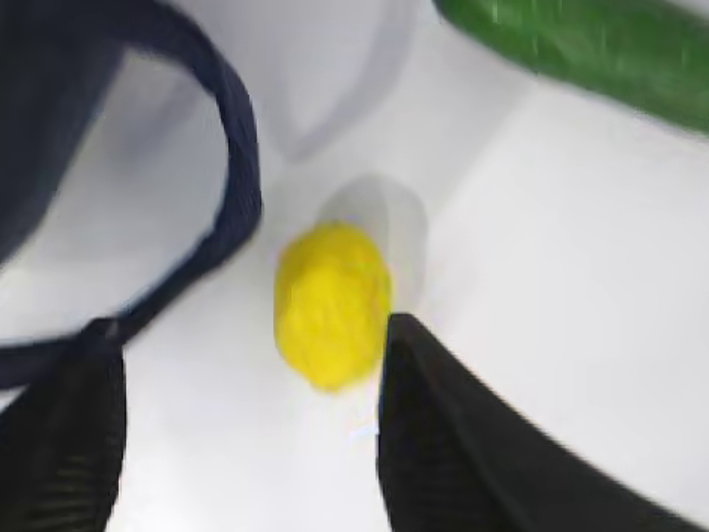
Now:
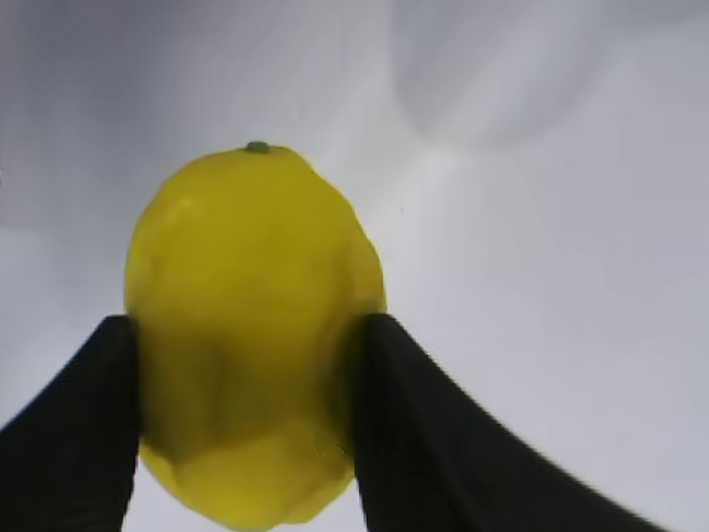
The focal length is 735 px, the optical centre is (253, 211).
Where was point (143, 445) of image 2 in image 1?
on the gripper
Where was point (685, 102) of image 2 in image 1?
out of view
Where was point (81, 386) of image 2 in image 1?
on the gripper
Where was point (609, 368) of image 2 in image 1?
[698, 506]
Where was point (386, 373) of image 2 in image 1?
on the gripper
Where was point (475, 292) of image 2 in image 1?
[593, 437]
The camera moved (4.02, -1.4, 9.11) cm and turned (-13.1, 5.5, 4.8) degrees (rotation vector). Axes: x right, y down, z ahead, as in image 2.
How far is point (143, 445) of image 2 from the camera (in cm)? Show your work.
Same point in image 1: it moves with the camera, so can't triangulate
Depth by eye ~ 12.0 cm
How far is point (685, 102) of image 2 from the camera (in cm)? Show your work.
Same point in image 1: out of view, so can't triangulate
Depth by eye ~ 17.5 cm
